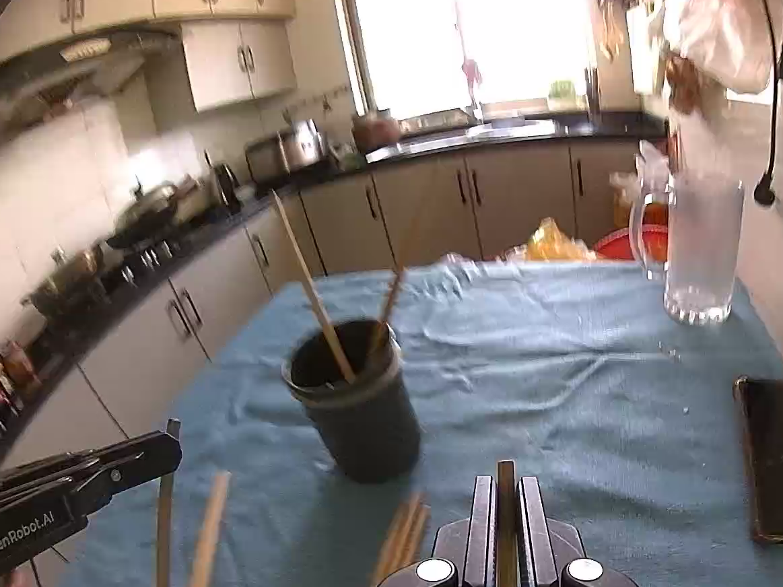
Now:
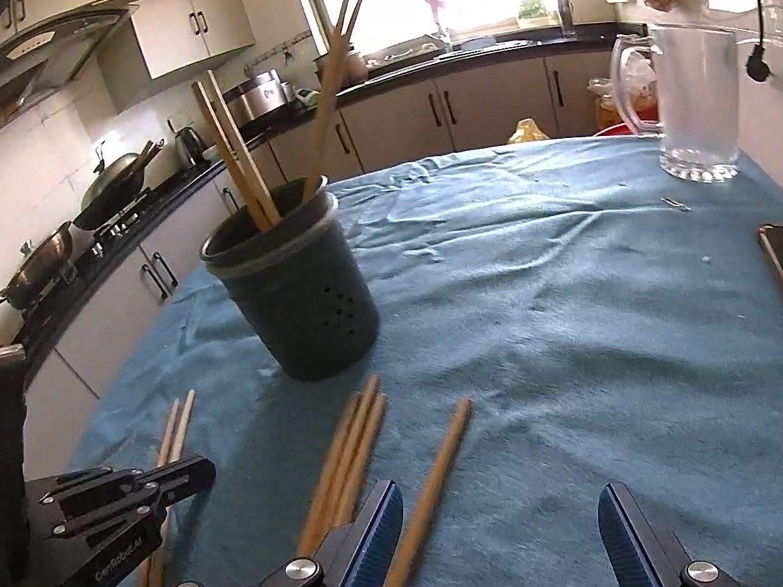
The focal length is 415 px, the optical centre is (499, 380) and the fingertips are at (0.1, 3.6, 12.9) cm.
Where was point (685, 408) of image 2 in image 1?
[647, 538]
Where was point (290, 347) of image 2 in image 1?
[352, 458]
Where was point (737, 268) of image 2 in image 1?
[709, 418]
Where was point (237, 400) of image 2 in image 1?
[294, 486]
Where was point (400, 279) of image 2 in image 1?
[436, 402]
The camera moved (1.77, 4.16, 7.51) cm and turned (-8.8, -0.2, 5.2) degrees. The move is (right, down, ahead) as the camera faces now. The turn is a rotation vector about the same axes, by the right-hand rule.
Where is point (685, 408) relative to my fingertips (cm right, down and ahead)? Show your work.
Match in image 1: (647, 538)
Lens distortion: too large to triangulate
Estimated depth ≈ 17.5 cm
Right of the camera ≈ 8.5 cm
Down from the camera ≈ 1.2 cm
Offset = (right, down, depth) − fingertips = (8.5, 1.2, 17.5) − (0.1, 3.6, 12.9) = (8.4, -2.4, 4.6) cm
Between the fingers? no
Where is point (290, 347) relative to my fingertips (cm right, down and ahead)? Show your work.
Match in image 1: (352, 458)
Lens distortion: too large to triangulate
Estimated depth ≈ 21.5 cm
Right of the camera ≈ -11.9 cm
Down from the camera ≈ -1.9 cm
Offset = (right, down, depth) − fingertips = (-11.9, -1.9, 21.5) − (0.1, 3.6, 12.9) = (-12.0, -5.5, 8.6) cm
Between the fingers? no
